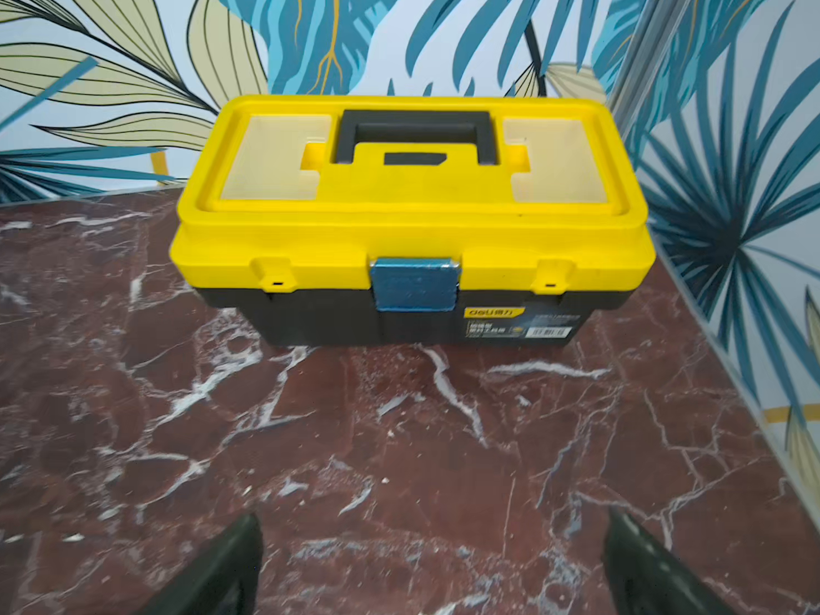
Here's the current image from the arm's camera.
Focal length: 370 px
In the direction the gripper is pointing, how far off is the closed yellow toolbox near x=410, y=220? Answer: 0.197m
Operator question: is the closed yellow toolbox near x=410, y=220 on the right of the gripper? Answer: nope
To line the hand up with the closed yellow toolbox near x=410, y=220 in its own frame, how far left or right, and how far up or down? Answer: left by 0.017m, up by 0.027m
